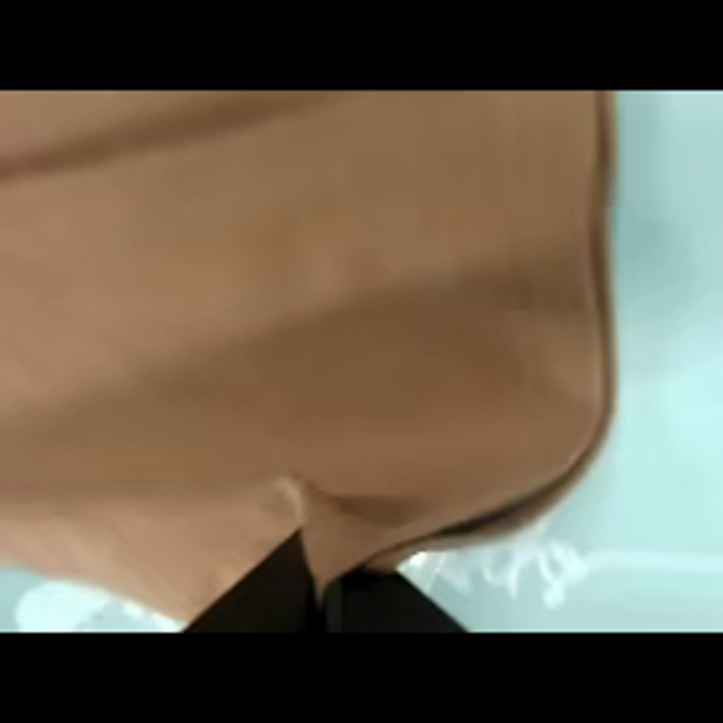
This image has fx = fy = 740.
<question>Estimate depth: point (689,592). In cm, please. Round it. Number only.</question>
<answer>20</answer>
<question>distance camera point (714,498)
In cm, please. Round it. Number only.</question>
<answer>18</answer>
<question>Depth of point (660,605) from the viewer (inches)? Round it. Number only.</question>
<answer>8</answer>
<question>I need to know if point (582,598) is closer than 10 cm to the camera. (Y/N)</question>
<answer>N.</answer>
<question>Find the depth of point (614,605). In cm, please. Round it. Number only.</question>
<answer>22</answer>
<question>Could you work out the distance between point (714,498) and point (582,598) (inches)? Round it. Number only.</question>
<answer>2</answer>
